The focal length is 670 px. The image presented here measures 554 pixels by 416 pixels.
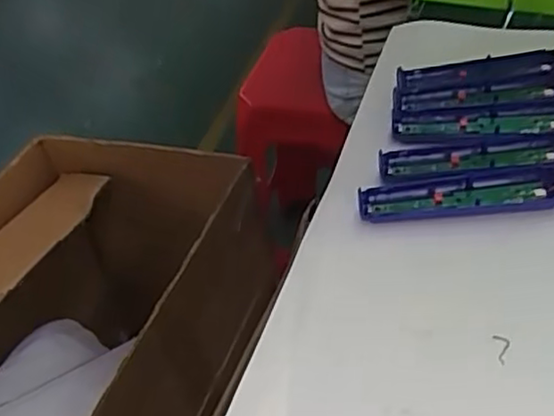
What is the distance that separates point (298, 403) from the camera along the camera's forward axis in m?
0.399

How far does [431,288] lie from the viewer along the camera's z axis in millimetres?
468

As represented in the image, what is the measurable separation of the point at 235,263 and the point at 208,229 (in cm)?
9.1

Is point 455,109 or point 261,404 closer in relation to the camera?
point 261,404

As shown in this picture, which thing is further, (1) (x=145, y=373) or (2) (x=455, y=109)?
(1) (x=145, y=373)

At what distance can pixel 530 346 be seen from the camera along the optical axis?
1.375ft

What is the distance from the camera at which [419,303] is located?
458 mm

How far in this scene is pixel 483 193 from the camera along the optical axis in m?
0.522

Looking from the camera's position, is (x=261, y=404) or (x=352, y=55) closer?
(x=261, y=404)

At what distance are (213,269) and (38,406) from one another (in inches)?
11.56

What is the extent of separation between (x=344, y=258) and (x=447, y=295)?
0.265 ft

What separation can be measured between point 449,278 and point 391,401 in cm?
11.8

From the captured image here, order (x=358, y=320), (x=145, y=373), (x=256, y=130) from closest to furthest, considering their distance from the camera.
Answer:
1. (x=358, y=320)
2. (x=145, y=373)
3. (x=256, y=130)

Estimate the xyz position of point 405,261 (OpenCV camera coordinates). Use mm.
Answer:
(95, 40, 490)

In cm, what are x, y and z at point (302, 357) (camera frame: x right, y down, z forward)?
(1.7, 9.8, 43.0)

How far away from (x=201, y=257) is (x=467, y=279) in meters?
0.497

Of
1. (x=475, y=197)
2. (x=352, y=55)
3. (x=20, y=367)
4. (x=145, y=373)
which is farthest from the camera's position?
(x=352, y=55)

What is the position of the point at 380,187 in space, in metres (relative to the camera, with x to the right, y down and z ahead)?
(0.082, -0.015, 0.527)

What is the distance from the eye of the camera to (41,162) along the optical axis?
1086 millimetres

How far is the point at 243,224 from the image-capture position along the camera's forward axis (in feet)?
3.231

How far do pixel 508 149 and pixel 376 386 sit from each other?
258 millimetres

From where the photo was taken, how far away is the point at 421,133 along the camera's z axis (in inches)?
23.44

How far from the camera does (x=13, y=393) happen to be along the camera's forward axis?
88.2 cm
